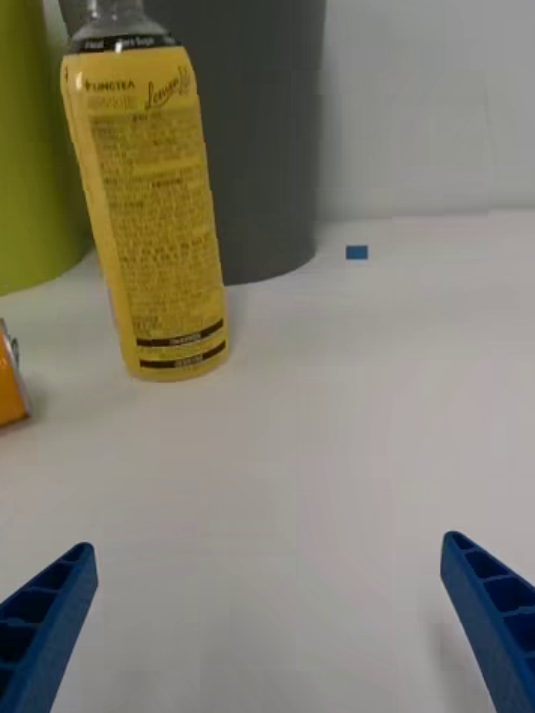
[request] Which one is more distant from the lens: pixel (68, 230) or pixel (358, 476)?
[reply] Pixel (68, 230).
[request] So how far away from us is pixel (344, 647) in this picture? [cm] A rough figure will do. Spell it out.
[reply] Seventeen centimetres.
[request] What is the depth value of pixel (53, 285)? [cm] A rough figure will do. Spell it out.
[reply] Fifty centimetres.
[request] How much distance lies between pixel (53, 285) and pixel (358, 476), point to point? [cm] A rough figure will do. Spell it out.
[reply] Thirty-six centimetres.
